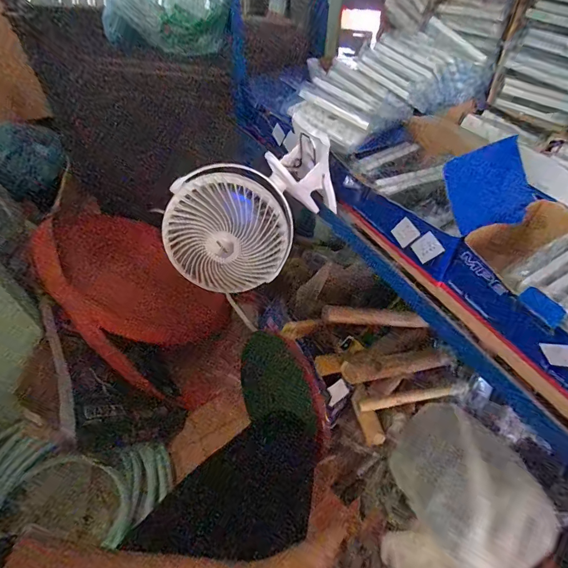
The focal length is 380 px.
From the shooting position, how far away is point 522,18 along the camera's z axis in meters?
0.567

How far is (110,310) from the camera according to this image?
1.009 meters

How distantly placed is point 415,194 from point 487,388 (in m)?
0.502

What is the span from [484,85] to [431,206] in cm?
28.8

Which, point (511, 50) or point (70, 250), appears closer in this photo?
point (511, 50)

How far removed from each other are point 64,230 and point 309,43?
733 millimetres

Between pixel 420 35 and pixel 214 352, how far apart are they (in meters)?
0.937

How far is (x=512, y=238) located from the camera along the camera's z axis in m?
0.511

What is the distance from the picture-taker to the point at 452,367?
2.757ft

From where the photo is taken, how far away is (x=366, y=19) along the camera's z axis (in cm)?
75.3

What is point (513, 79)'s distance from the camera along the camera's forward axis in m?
0.604

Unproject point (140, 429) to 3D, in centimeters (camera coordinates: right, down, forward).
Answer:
(-39.8, 40.2, 105.1)

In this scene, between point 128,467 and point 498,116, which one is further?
point 128,467

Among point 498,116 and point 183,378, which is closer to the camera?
point 498,116

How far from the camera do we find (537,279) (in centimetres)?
39.2

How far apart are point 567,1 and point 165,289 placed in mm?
996

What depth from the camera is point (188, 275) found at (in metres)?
0.550

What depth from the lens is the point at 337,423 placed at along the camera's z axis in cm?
81.0

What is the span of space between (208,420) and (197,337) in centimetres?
25.1

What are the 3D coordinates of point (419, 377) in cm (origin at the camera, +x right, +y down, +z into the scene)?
(30.9, 21.3, 86.8)

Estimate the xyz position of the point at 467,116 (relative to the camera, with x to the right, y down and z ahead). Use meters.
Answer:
(0.309, -0.283, 0.641)

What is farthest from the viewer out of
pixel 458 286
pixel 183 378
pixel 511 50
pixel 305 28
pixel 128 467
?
pixel 183 378

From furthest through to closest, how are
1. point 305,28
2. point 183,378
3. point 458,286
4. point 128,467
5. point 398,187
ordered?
1. point 183,378
2. point 128,467
3. point 305,28
4. point 398,187
5. point 458,286
